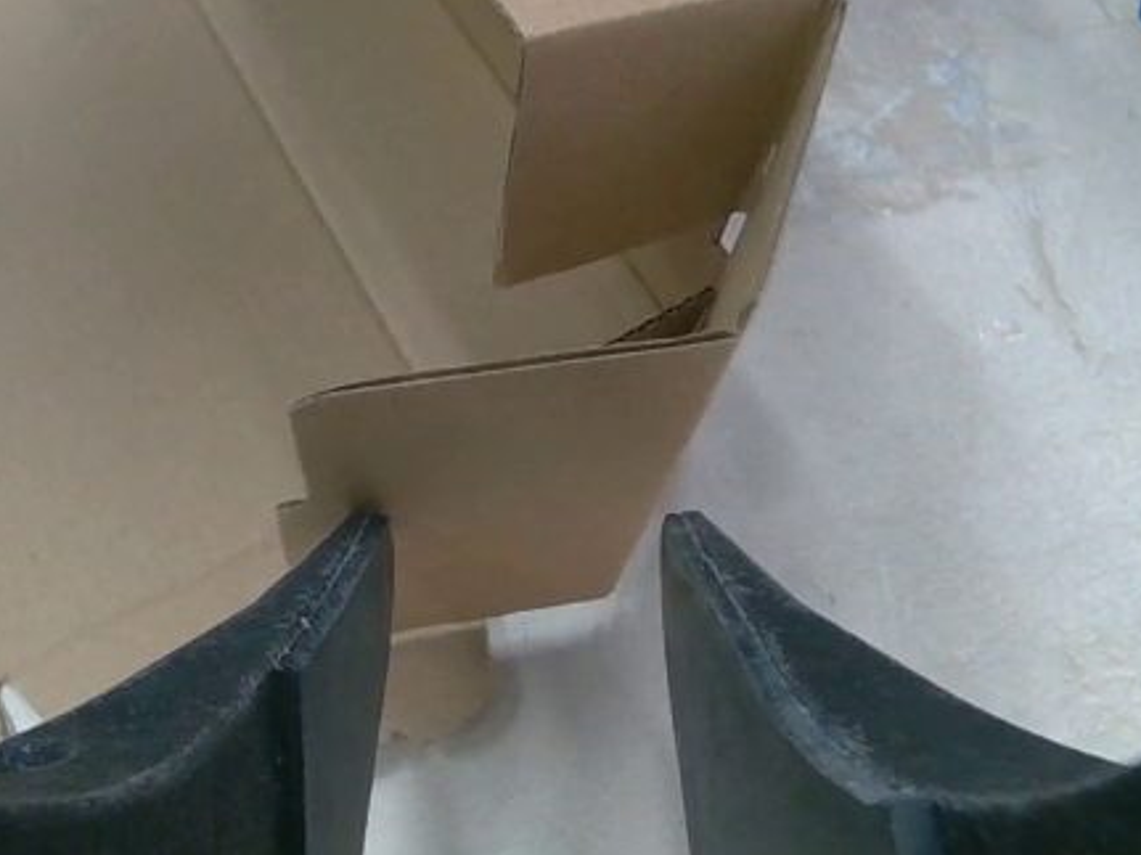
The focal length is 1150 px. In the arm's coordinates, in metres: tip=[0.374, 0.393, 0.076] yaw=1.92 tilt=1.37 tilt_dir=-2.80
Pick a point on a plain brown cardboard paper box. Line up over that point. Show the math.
Plain brown cardboard paper box: at (244, 133)
Going straight down, the gripper lands at: (522, 533)
Error right in the image ≈ -0.059 m
Error up in the image ≈ 0.114 m
Image right, in the arm's axes = (cos(yaw), sin(yaw)) = (cos(1.92), sin(1.92)) = (-0.342, 0.940)
Image up, in the arm's axes = (-sin(yaw), cos(yaw)) = (-0.940, -0.342)
Move = error right · image right + error up · image up = -0.059 · (-0.342, 0.940) + 0.114 · (-0.940, -0.342) = (-0.087, -0.094) m
New position = tip + move = (0.374, 0.393) + (-0.087, -0.094) = (0.287, 0.299) m
Length of the move = √((-0.087)² + (-0.094)²) = 0.128 m
Lined up already (within 0.02 m)? 0.128 ≥ 0.02, so no
